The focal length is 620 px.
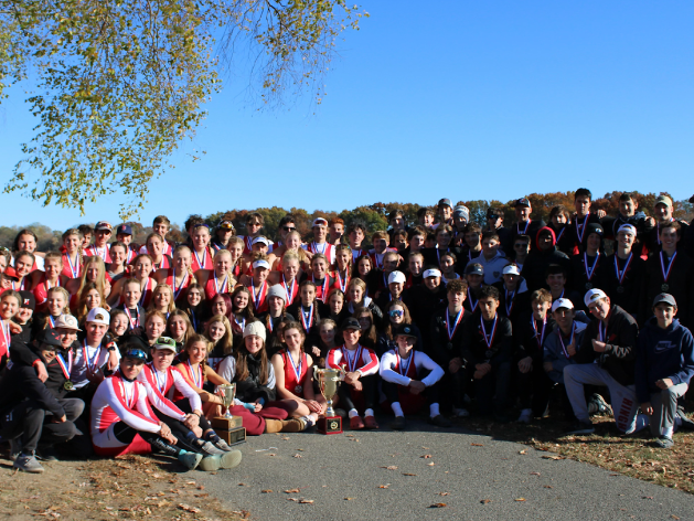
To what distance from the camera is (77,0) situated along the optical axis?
964 centimetres

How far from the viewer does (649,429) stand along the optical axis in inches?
284

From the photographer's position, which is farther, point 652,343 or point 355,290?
point 355,290

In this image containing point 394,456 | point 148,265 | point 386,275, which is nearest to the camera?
point 394,456

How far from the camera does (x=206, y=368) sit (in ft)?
23.3

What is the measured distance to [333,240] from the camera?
34.0ft

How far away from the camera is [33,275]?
724 cm

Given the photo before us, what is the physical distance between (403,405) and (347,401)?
75 cm

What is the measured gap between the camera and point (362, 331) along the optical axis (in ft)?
26.7

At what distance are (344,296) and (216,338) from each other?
7.01ft

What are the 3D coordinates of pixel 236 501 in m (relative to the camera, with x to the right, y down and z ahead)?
(-0.86, 1.87, 4.76)

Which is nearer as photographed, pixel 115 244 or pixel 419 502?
pixel 419 502

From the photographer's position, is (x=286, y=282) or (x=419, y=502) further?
(x=286, y=282)

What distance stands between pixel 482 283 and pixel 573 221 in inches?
69.3

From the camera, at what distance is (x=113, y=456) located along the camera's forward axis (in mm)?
5641

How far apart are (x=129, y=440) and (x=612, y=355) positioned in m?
5.19

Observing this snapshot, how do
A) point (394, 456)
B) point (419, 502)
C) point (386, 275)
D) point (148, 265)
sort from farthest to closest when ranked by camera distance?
point (386, 275) → point (148, 265) → point (394, 456) → point (419, 502)

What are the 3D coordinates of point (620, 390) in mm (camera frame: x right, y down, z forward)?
(3013, 1439, 7201)

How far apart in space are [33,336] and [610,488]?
18.9 ft

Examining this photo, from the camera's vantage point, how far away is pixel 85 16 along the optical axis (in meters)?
9.76

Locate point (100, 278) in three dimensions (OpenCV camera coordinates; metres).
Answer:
(-2.97, 0.22, 7.28)

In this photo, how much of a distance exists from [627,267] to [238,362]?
5.07 metres

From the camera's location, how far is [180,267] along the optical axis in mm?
8159
